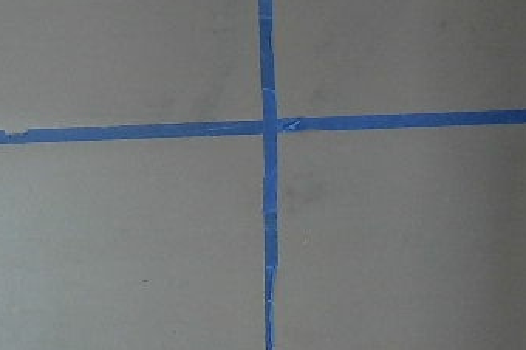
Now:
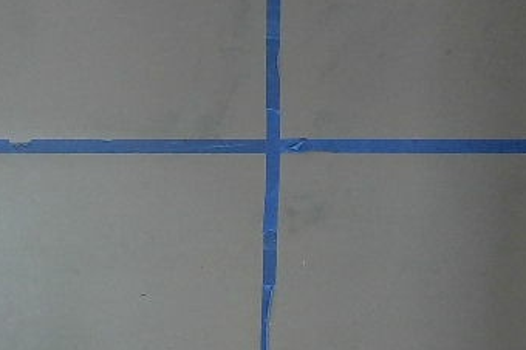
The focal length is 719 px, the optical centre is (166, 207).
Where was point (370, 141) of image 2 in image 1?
[367, 117]
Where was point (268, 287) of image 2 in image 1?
[270, 268]
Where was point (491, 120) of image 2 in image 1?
[488, 90]
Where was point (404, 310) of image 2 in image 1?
[407, 285]
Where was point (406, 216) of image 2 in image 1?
[406, 191]
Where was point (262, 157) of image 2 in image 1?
[259, 138]
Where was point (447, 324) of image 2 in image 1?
[451, 298]
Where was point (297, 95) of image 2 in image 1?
[292, 73]
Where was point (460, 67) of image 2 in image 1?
[455, 39]
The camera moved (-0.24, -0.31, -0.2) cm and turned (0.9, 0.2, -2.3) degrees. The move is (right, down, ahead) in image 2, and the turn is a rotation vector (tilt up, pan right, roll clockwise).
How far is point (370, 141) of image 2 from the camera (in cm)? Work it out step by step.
In image 1: (367, 117)
Lens distortion: small
Without the rotation = (367, 117) rotated by (-0.9, -0.2, 2.3) degrees = (367, 137)
Parallax in y = 137 - 141 = -4 px, too small to triangulate
Estimated depth ≈ 51.7 cm
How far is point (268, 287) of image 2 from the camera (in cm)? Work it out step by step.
In image 1: (270, 268)
Lens distortion: small
Without the rotation = (270, 268) rotated by (-0.9, -0.2, 2.3) degrees = (265, 283)
Parallax in y = 283 - 287 = -4 px, too small to triangulate
Estimated depth ≈ 52.8 cm
